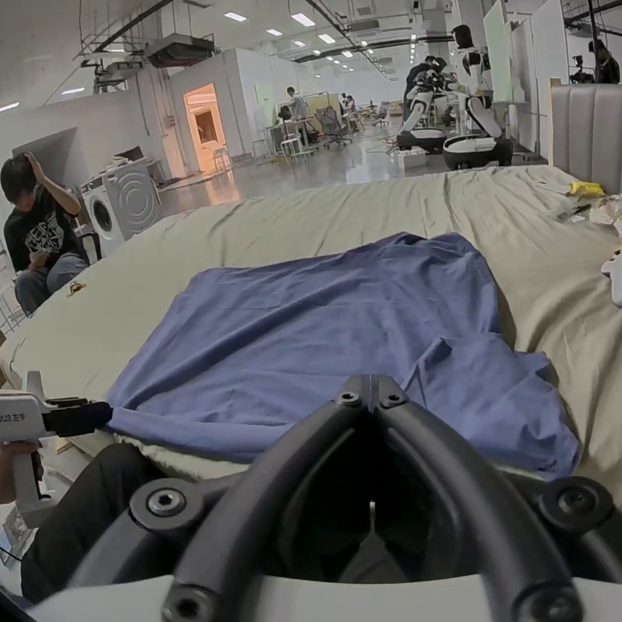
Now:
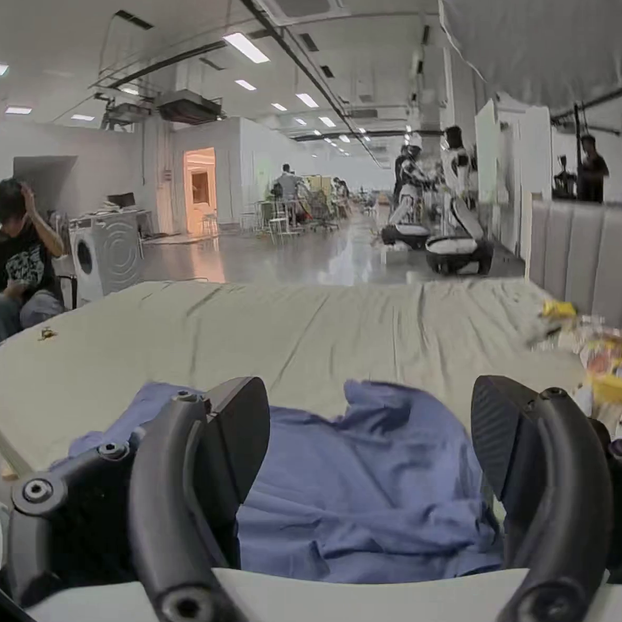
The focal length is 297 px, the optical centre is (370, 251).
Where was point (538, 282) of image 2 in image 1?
[562, 168]
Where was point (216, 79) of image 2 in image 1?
[204, 17]
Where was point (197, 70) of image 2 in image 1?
[183, 12]
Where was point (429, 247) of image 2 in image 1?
[447, 148]
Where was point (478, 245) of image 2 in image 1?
[497, 143]
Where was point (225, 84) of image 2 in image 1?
[214, 19]
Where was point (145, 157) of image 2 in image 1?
[144, 109]
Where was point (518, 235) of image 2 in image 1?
[537, 134]
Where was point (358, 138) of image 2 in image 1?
[361, 51]
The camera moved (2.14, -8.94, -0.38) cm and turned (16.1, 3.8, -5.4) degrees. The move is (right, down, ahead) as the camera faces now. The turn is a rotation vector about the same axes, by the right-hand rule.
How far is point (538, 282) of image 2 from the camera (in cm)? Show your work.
Match in image 1: (562, 168)
Lens distortion: too large to triangulate
Estimated depth ≈ 108.9 cm
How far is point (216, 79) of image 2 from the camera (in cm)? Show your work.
Match in image 1: (204, 17)
Lens distortion: too large to triangulate
Estimated depth ≈ 645.8 cm
